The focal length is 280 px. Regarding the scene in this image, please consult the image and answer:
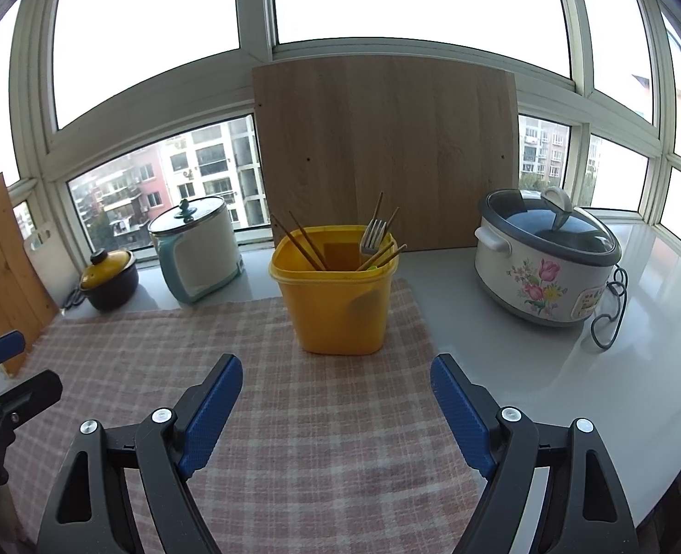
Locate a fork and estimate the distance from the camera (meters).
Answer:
(373, 239), 0.345 meters

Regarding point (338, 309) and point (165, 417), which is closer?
point (165, 417)

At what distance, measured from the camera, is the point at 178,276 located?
0.43 m

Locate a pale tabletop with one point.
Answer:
(550, 357)

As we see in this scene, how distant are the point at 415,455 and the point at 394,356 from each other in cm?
14.4

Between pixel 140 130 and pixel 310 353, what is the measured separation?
23.61 inches

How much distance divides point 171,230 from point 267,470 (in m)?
0.40

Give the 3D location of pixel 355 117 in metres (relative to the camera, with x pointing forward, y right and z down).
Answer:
(0.469, 0.029, -0.298)

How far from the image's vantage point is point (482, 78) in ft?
1.41

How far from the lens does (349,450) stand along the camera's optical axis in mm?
263

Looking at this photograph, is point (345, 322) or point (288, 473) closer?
point (288, 473)

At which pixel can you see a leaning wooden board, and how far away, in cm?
(384, 154), 50.3 cm

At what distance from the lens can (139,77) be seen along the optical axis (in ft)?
1.33

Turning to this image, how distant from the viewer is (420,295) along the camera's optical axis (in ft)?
1.55

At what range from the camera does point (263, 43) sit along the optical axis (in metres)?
0.40

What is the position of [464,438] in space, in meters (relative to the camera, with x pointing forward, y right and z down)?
(0.078, 0.043, 0.054)

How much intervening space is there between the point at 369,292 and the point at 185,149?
23.06 inches

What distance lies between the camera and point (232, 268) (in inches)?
21.27

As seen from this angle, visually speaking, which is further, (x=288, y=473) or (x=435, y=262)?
(x=435, y=262)

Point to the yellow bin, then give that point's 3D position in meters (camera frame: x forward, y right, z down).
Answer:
[340, 306], at (0.314, 0.000, 0.033)

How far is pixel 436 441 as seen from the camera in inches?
10.13
